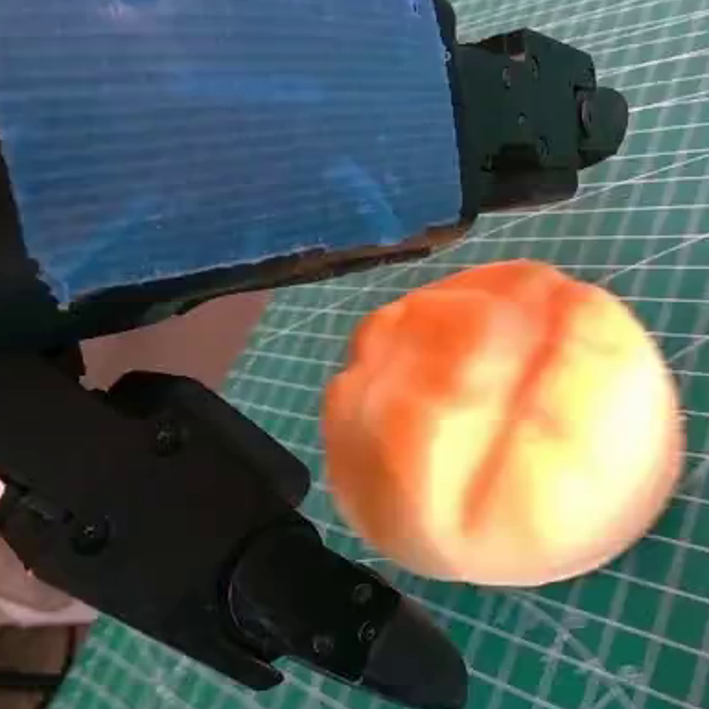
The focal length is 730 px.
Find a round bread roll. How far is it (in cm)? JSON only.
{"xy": [501, 411], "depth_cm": 13.4}
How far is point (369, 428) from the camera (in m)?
0.14
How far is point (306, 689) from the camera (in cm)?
17.8
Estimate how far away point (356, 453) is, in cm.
14.7
